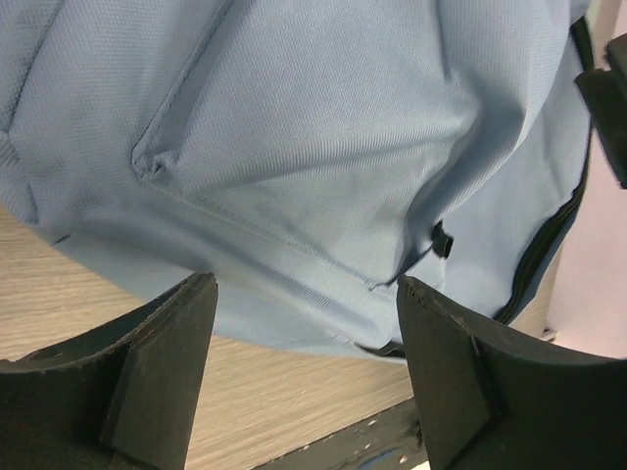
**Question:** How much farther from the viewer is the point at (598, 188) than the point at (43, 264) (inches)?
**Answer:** 17.2 in

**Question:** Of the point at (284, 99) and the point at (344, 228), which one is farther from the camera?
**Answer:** the point at (344, 228)

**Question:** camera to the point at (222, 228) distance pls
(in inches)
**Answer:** 6.4 in

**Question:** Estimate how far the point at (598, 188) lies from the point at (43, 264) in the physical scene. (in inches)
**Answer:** 30.0 in

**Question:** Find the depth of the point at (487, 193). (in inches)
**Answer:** 12.3 in

